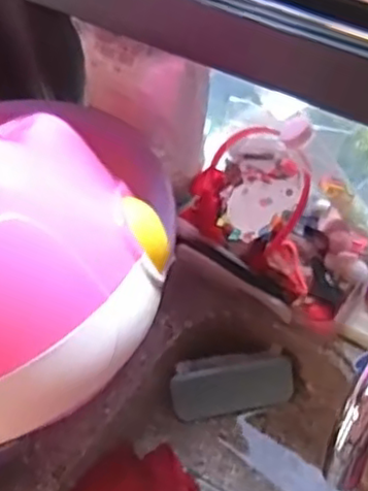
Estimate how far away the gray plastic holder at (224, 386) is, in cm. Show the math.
Opposite edges: (170, 394), (293, 372)
Real span ~ 14.3 cm
Span in pixels = sqrt((293 - 170)**2 + (394 - 372)**2) = 125 px
Focal length ~ 680 px
Depth = focal length * real span / span in pixels = 680 * 14.3 / 125 = 77.8 cm
